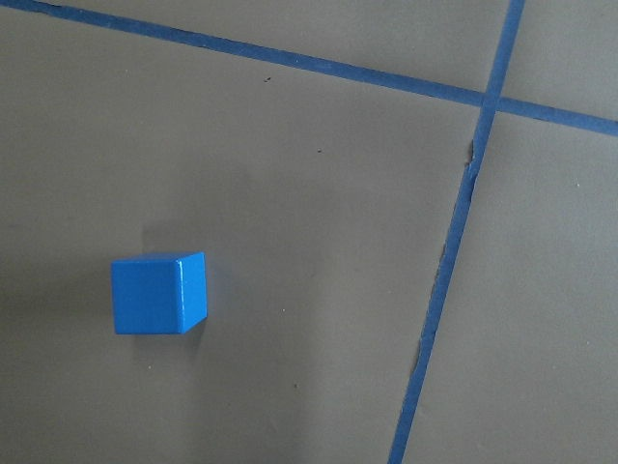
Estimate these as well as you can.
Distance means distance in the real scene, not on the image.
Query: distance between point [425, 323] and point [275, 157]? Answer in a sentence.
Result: Point [425, 323] and point [275, 157] are 16.6 cm apart.
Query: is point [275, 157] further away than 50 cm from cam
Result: no
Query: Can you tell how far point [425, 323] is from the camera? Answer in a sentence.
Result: From the lens, point [425, 323] is about 33.0 cm away.
